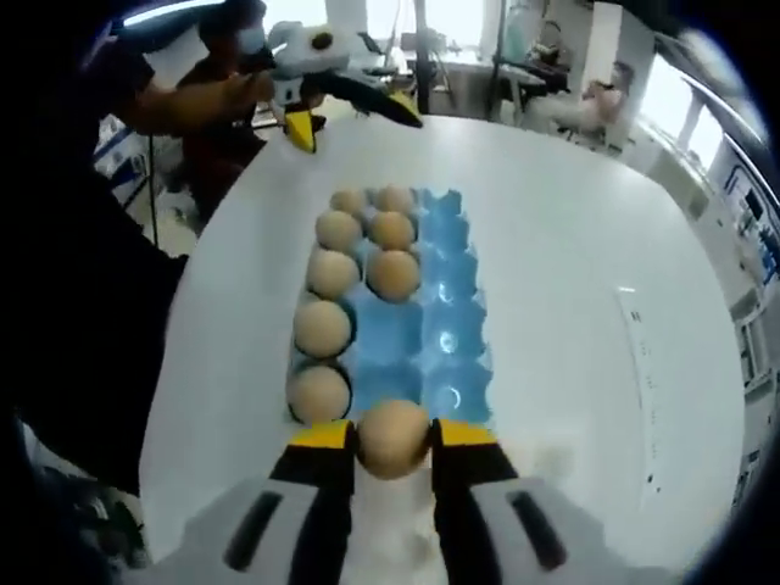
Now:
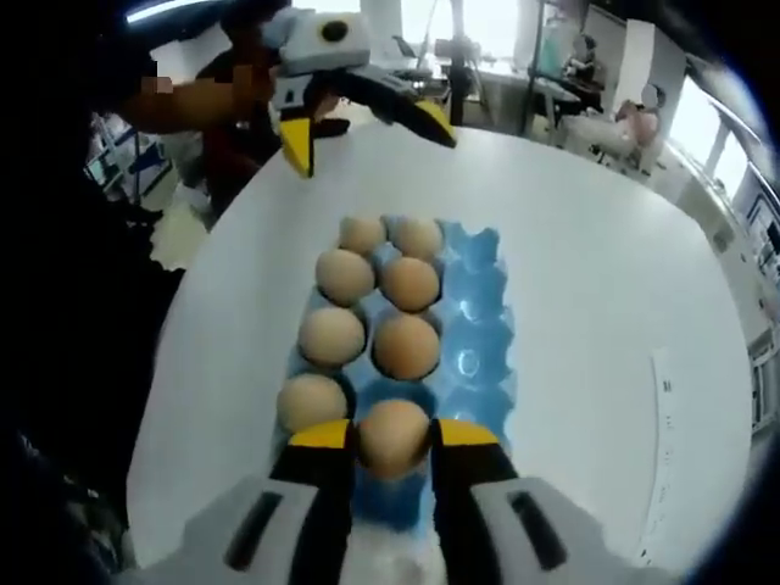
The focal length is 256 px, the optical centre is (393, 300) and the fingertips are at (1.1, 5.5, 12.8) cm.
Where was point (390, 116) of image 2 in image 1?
[368, 107]
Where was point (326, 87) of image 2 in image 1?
[315, 86]
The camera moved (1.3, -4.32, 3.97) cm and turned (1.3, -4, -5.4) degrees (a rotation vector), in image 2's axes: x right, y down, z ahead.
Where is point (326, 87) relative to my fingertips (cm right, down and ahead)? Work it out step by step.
Match in image 1: (315, 86)
Lens distortion: significant, but it mostly cancels in the depth
Without the rotation = (315, 86) rotated by (-1.3, 4, 5.4) degrees = (355, 94)
Parallax in x = 355 - 326 = 29 px
Pixels from centre = 355 - 393 = -38 px
Depth = (focal length * move right - pixels from centre * move ahead) / parallax = (256 * 1.3 - (-38) * 3.97) / 29 = (332.8 - (-150.86)) / 29 = 483.66 / 29 = 16.7 cm
Right of the camera ≈ -6.1 cm
Down from the camera ≈ -19.5 cm
Offset = (right, down, depth) - fingertips = (-6.1, -19.5, 16.7) - (1.1, 5.5, 12.8) = (-7.2, -25.0, 3.9) cm
Is that point where the fingertips would close? no
